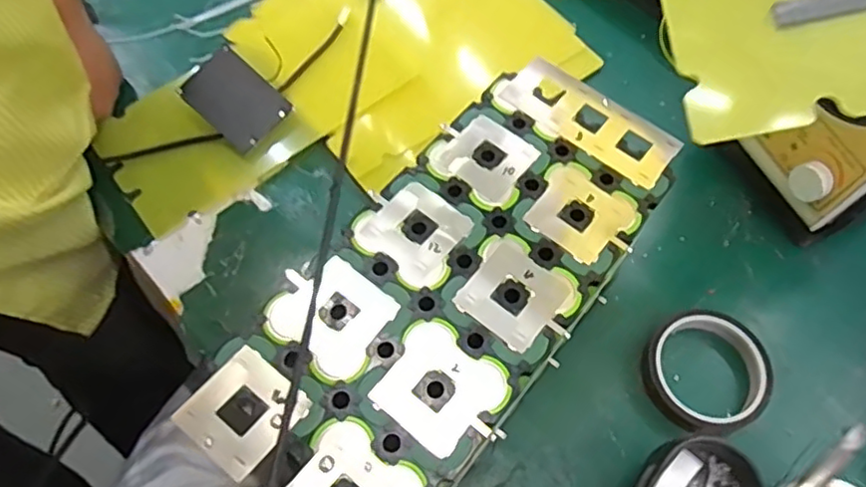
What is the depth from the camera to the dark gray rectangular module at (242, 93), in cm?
54.8
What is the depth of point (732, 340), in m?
0.469
